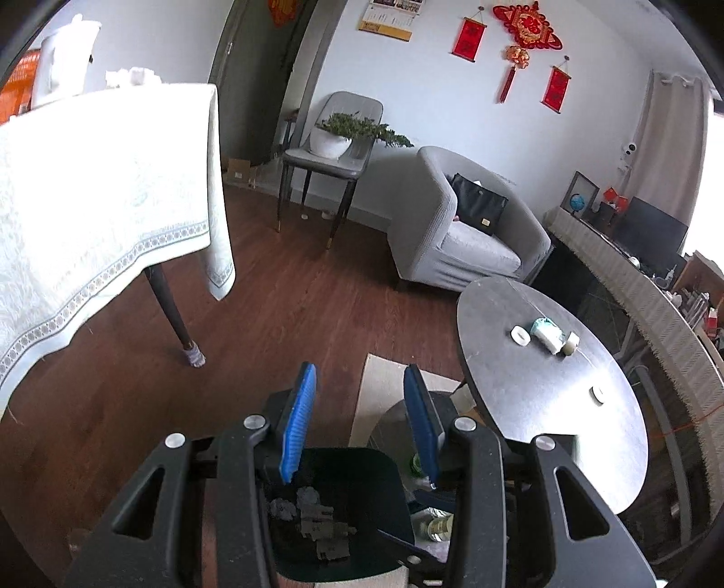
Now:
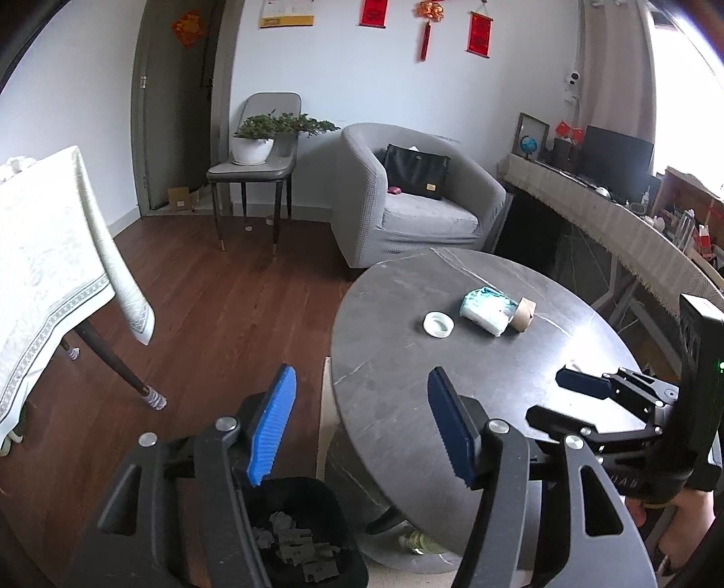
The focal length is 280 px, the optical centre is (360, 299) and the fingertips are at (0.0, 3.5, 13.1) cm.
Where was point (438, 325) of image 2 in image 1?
[519, 337]
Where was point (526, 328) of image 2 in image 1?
[571, 353]
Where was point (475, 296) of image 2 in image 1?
[541, 322]
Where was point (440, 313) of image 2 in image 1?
[521, 328]
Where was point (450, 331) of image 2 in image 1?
[527, 342]
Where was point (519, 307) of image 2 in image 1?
[569, 338]
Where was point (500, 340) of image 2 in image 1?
[554, 358]
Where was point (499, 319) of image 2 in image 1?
[557, 343]
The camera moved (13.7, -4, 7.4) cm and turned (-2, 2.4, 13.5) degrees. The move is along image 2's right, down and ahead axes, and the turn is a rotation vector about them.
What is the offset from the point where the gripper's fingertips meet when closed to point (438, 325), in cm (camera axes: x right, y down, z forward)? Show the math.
In image 1: (519, 337)
Lens distortion: too large to triangulate
Estimated depth: about 29.0 cm
Right of the camera: about 8.4 cm
Down from the camera: about 2.7 cm
From the fingertips = (right, down, depth) - fingertips = (8.4, 2.7, 29.0) - (0.0, 3.5, 13.1) = (8.4, -0.8, 15.9) cm
Would the fingertips close on that exact spot? no
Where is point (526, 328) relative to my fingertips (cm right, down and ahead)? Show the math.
In image 1: (571, 353)
Lens distortion: too large to triangulate
Estimated depth: about 28.6 cm
Right of the camera: about 19.6 cm
Down from the camera: about 3.3 cm
From the fingertips = (right, down, depth) - fingertips = (19.6, 3.3, 28.6) - (0.0, 3.5, 13.1) = (19.6, -0.2, 15.5) cm
Would the fingertips close on that exact spot? no
